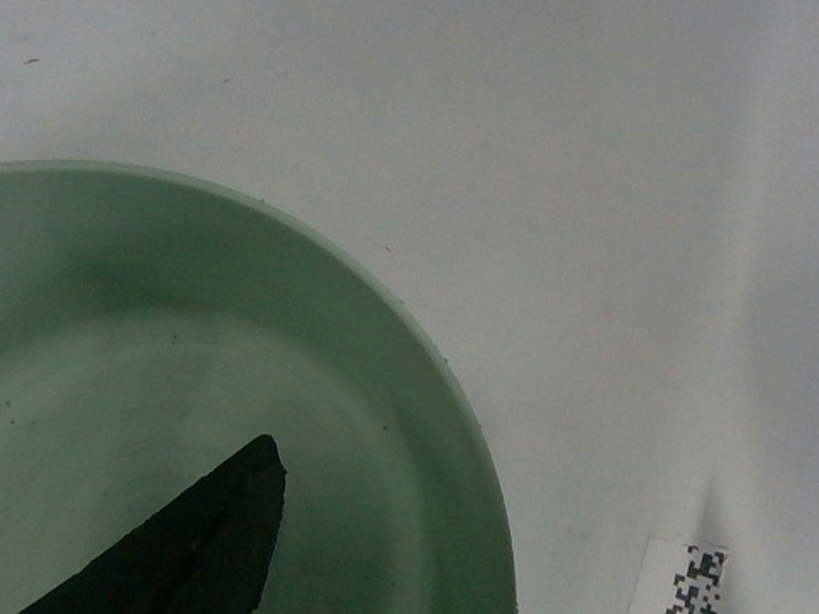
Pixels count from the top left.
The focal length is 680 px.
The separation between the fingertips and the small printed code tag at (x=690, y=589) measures 5.4 centimetres.
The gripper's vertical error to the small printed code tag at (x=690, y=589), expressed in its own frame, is 4.5 centimetres down.
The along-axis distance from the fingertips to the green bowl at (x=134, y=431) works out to 2.1 centimetres.
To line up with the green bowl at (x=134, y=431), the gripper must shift left.
